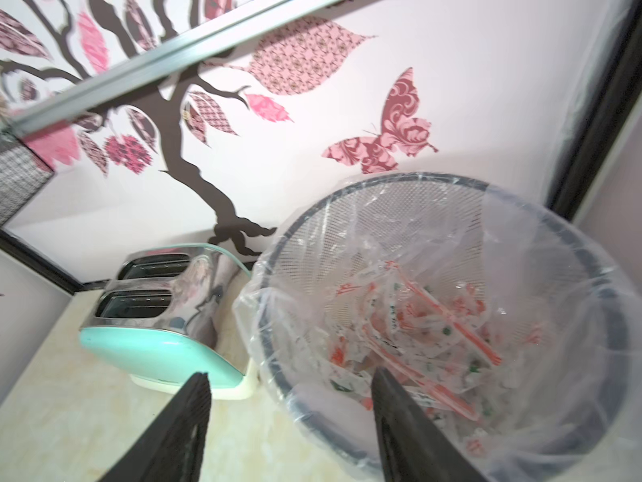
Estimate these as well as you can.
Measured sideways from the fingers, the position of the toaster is 169 mm to the left.
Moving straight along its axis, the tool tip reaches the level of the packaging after 203 mm.
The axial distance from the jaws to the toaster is 198 mm.
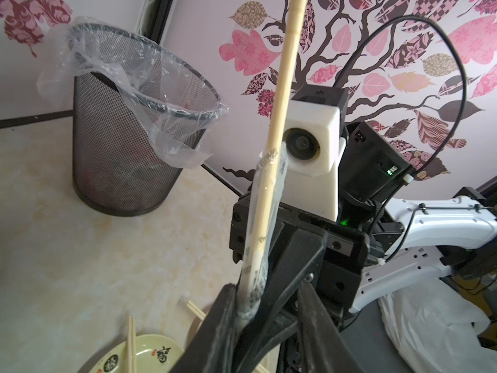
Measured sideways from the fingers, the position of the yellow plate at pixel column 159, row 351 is 163 mm to the left.
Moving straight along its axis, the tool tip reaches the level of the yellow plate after 113 mm.
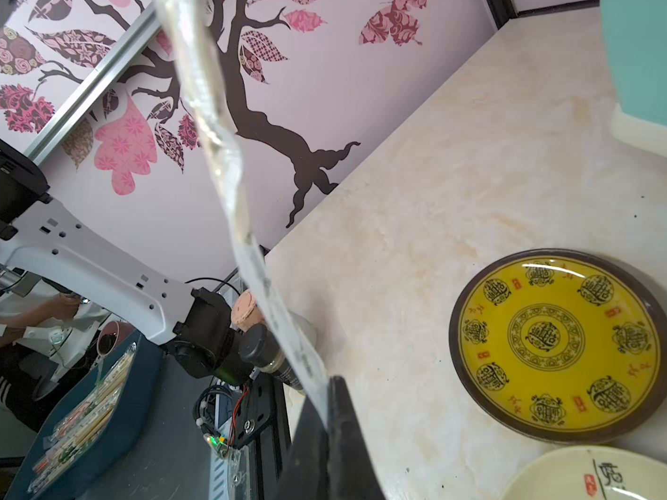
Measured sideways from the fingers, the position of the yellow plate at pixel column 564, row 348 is 186 mm to the right.
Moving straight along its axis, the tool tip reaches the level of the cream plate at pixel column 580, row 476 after 50 mm.
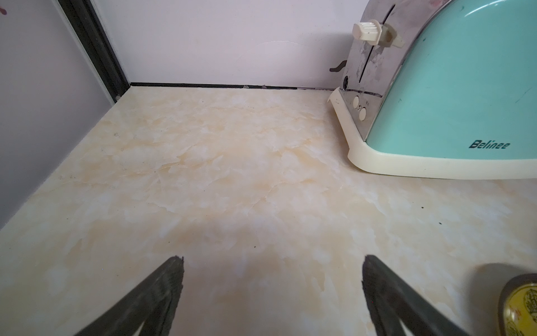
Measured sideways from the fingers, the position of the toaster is 156 mm to the right.
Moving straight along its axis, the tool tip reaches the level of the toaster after 122 mm.
